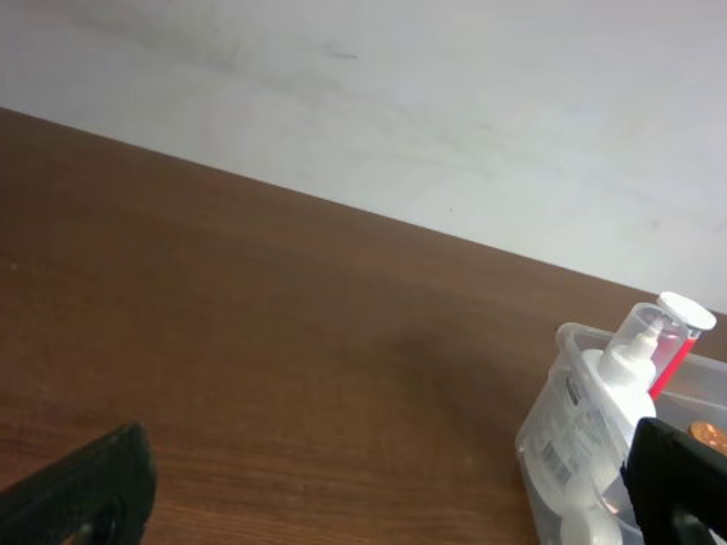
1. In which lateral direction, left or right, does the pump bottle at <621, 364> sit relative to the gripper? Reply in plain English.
For alignment with the pump bottle at <621, 364>, the direction of travel is right.
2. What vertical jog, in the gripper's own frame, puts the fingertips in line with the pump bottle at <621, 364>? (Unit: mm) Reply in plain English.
The gripper's vertical error to the pump bottle at <621, 364>, expressed in its own frame, is 92 mm down.
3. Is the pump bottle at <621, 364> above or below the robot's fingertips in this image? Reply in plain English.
The pump bottle at <621, 364> appears above the robot's fingertips in the image.
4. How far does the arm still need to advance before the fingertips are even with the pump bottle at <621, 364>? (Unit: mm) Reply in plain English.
The fingertips would draw level with the pump bottle at <621, 364> after a forward move of 151 mm.
